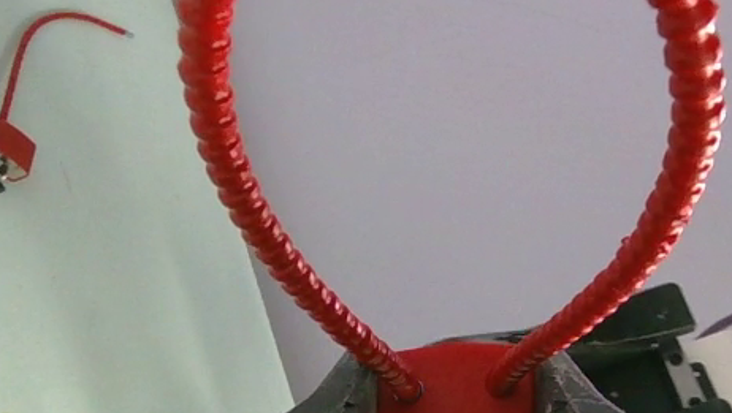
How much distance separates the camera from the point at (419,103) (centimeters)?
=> 81.2 cm
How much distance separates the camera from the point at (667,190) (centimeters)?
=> 8.0 cm
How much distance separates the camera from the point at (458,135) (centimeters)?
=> 79.4 cm
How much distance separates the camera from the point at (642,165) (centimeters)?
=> 72.0 cm
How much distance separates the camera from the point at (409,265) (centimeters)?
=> 80.5 cm
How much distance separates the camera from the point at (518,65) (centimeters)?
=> 77.3 cm
